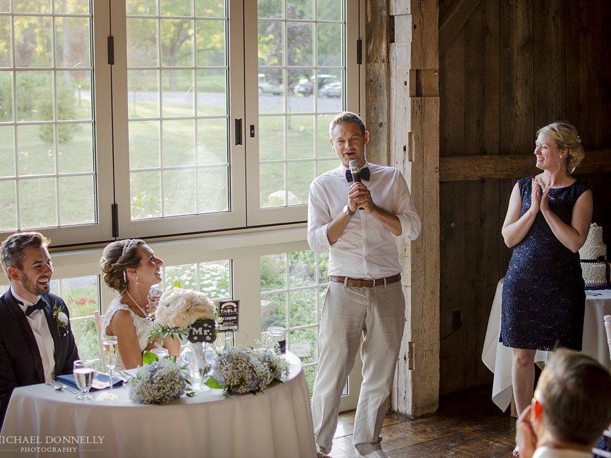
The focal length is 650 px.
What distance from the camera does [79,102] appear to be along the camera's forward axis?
133 inches

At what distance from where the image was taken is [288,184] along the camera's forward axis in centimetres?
409

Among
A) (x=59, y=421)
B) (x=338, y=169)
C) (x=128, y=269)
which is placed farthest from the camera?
(x=338, y=169)

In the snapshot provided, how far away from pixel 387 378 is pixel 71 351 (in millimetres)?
1569

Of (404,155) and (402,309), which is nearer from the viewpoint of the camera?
(402,309)

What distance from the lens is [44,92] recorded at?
3.29m

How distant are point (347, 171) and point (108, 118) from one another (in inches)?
51.0

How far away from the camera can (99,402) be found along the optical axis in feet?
7.41

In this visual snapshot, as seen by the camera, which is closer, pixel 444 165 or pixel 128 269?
pixel 128 269

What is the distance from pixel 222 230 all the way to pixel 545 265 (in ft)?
5.91

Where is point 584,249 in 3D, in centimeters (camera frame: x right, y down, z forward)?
(173, 13, 407)

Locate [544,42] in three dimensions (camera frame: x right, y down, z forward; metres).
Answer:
(1.73, -1.35, 4.76)

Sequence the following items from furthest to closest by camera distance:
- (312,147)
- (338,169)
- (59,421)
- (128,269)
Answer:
(312,147), (338,169), (128,269), (59,421)

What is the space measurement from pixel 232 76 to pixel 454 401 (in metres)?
2.62

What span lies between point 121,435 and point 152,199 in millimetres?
1693

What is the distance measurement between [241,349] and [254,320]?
1.53 m

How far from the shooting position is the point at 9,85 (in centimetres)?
320

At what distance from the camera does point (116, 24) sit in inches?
134

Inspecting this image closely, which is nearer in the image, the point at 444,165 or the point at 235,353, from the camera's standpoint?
the point at 235,353

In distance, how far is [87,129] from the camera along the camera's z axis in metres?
3.43

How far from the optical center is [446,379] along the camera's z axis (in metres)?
4.62

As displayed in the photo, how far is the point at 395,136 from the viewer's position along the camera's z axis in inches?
161

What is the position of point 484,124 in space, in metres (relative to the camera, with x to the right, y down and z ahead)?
(1.25, -0.73, 4.57)
